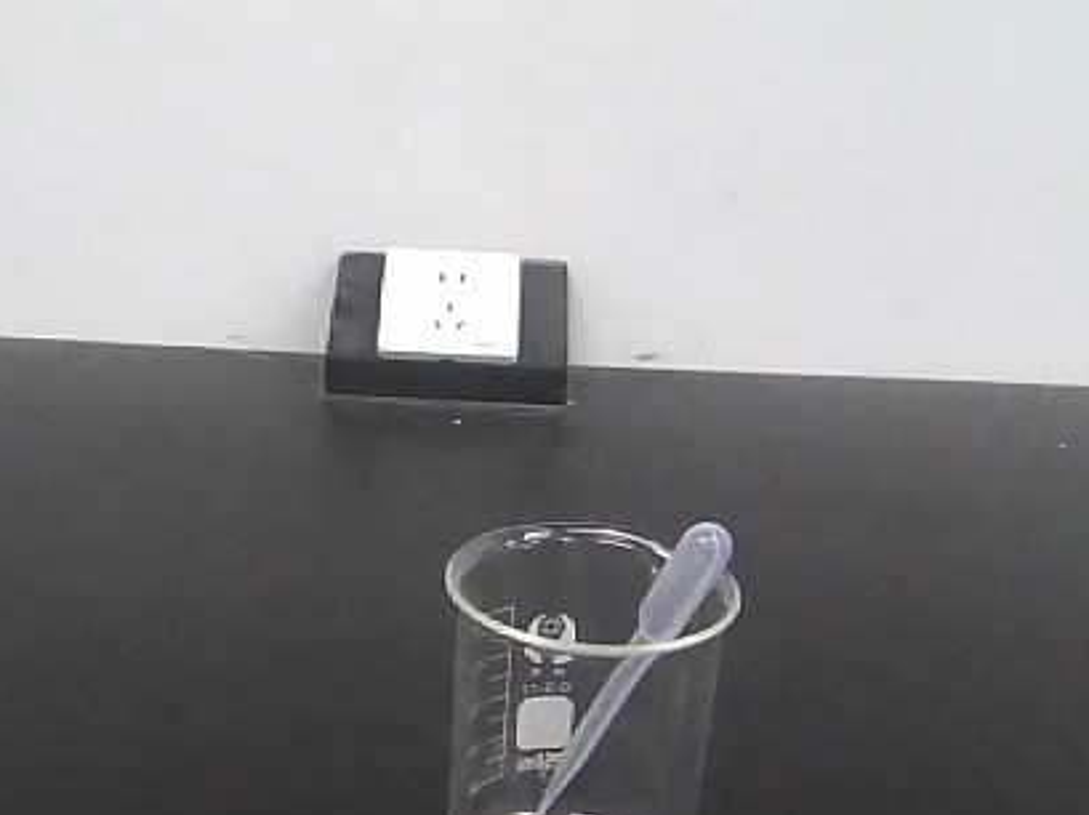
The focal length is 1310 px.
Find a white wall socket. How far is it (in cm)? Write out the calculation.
Position in the image: (445, 304)
Opposite edges: (382, 302), (521, 309)
Size in the image = sqrt((521 - 382)**2 + (309 - 302)**2) = 139 px
True size ~ 8.4 cm
Distance = focal length * true size / size in the image = 1310 * 8.4 / 139 = 79.2 cm
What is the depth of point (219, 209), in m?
0.829
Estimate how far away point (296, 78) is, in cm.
79.5
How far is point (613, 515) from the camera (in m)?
0.636
